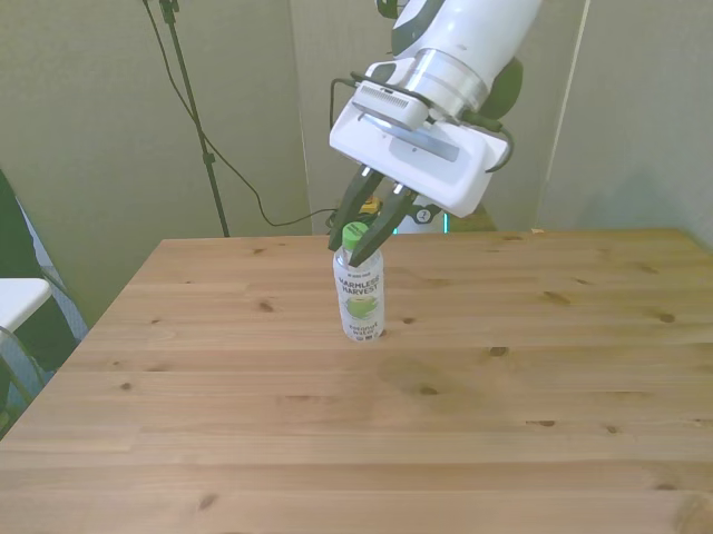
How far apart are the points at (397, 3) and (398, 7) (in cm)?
0.8
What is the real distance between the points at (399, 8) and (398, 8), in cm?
0.2
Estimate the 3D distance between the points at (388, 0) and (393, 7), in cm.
1.5
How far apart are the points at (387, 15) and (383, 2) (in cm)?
2.9
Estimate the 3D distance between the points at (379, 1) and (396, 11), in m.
0.036
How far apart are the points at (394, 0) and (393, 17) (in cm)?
4.2
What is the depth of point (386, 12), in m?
0.829
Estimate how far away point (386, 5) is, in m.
0.811
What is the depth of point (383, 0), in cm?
80.6
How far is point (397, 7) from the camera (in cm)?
81.0
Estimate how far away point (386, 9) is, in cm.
82.1
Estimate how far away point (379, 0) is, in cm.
81.5
